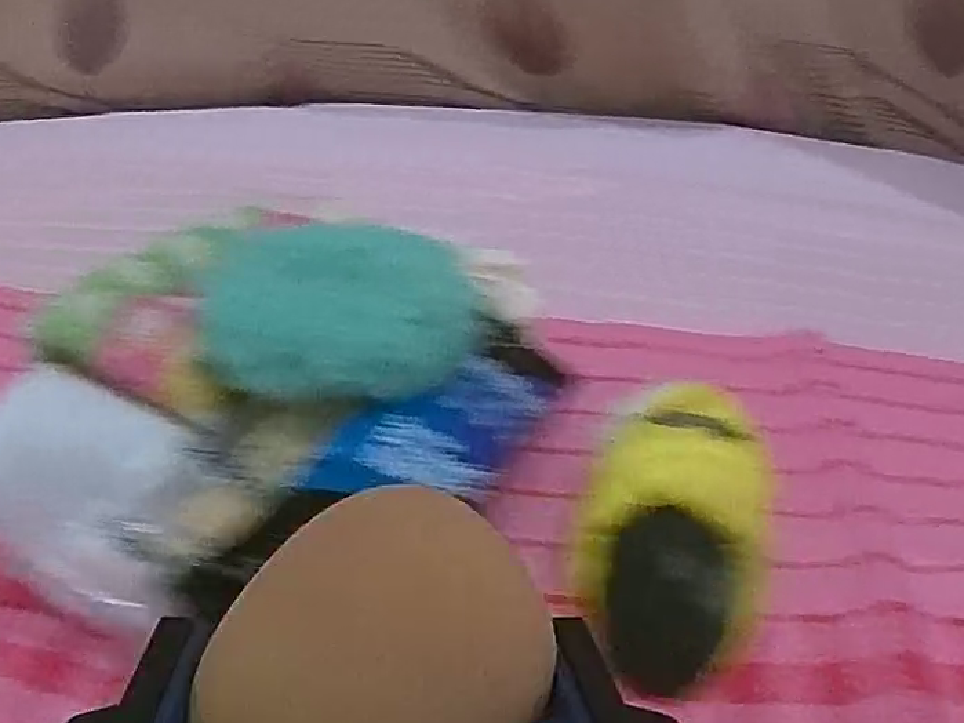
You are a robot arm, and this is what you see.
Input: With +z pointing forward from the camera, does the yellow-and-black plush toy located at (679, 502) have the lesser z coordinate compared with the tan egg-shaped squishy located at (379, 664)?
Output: no
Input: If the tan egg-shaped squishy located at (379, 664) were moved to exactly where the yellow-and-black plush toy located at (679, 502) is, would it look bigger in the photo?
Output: no
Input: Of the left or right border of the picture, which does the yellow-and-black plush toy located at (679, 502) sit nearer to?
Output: right
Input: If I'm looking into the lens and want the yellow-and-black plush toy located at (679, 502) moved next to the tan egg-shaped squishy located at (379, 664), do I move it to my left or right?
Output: right
